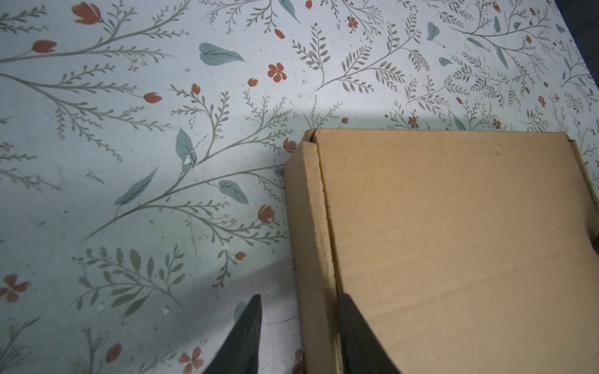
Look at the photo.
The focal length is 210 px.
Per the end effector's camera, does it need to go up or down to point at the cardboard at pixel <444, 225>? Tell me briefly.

Looks like up.

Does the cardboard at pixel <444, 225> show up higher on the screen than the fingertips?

Yes.

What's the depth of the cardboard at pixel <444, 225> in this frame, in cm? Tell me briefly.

Depth: 12.9 cm.

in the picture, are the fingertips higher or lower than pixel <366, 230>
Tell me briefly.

The fingertips are lower in the picture.

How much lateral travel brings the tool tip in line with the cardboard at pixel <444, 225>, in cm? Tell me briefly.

Something like 9.0 cm to the right.

